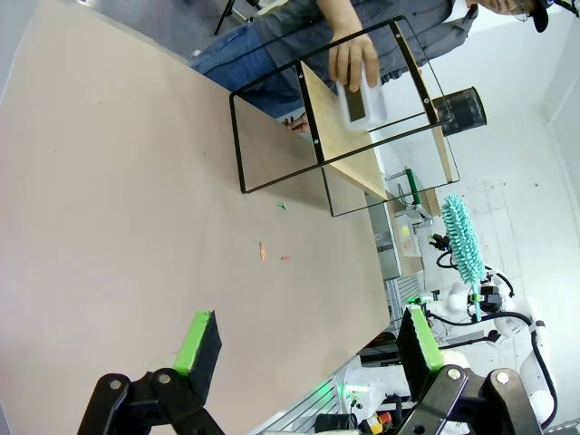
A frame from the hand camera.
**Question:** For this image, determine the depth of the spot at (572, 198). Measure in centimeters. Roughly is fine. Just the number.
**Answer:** 254

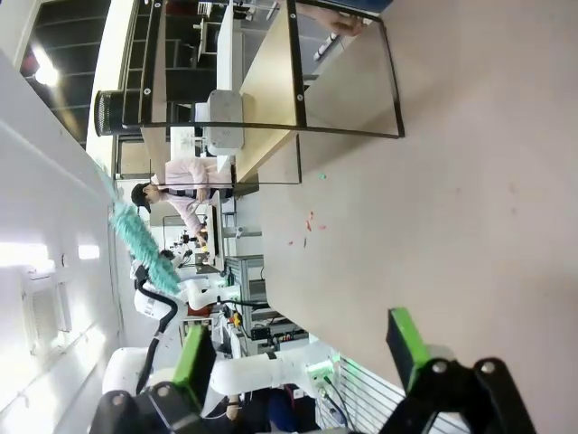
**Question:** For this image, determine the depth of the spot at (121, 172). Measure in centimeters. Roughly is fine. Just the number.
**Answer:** 556

